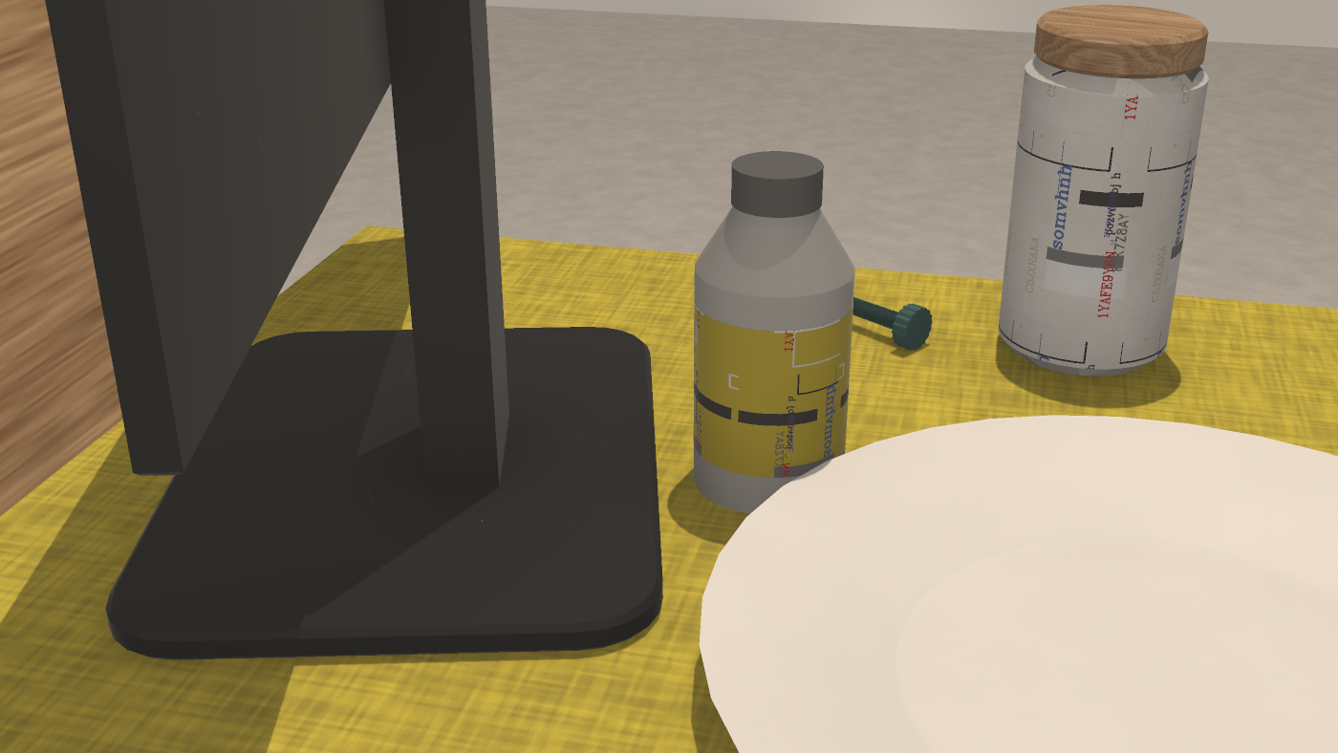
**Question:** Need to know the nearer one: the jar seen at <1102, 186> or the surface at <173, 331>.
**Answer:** The surface at <173, 331> sits closer.

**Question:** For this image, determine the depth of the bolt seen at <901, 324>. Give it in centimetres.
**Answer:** Approximately 62.1 cm.

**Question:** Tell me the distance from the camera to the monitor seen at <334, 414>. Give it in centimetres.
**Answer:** Around 55.5 cm.

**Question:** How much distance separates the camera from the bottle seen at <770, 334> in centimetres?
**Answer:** Maybe 47.7 cm.

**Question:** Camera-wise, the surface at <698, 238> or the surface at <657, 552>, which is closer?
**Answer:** The surface at <657, 552> is closest.

